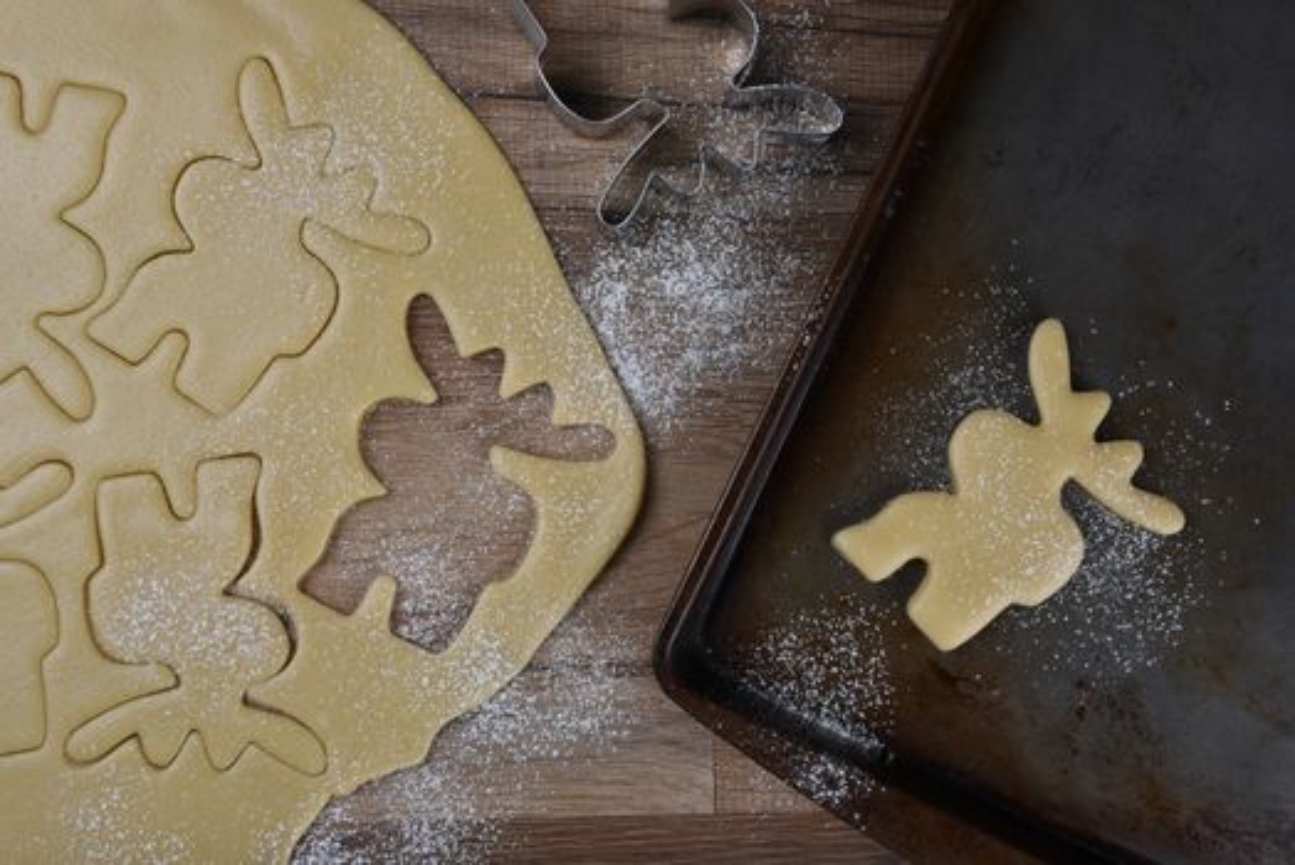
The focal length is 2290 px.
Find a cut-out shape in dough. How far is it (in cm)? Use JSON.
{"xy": [253, 255], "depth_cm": 55.7}
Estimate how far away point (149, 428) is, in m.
0.554
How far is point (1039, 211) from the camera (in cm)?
55.3
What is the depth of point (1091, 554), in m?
0.563
